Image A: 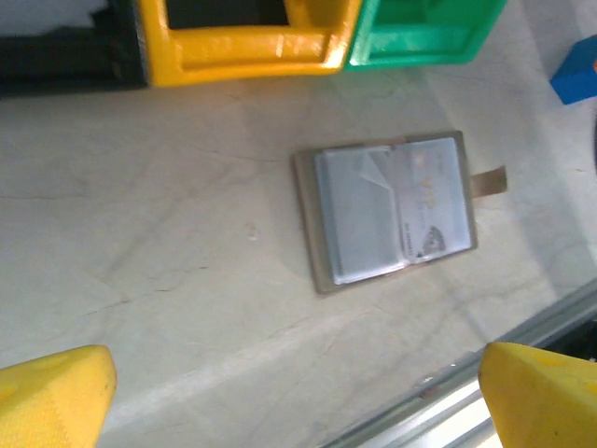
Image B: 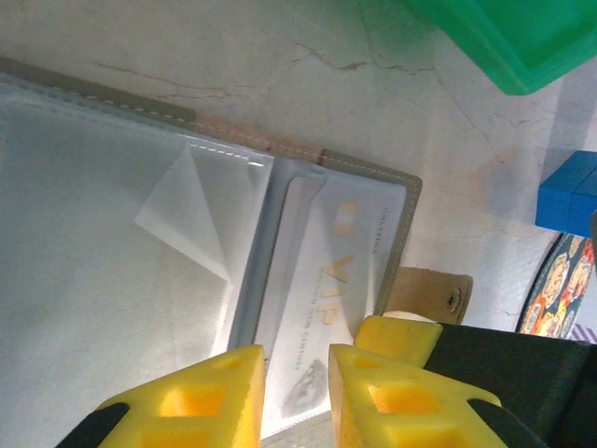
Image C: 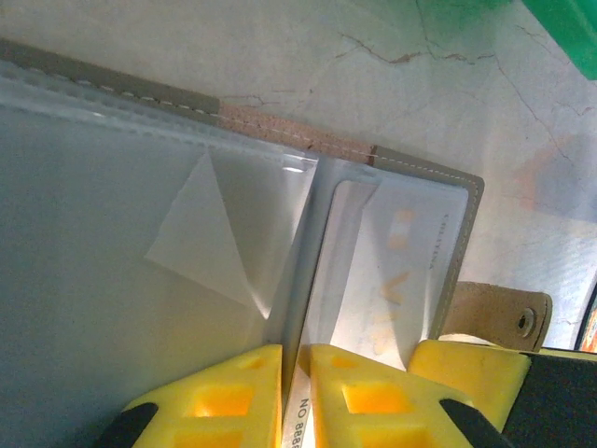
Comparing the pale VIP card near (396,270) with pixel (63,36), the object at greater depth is the pale VIP card near (396,270).
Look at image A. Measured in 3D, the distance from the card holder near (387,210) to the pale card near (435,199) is 1.9 inches.
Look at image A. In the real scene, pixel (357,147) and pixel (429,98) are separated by 3.4 inches, point to point.
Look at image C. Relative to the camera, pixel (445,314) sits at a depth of 5.1 inches.
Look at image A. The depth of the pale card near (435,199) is 11.6 inches.
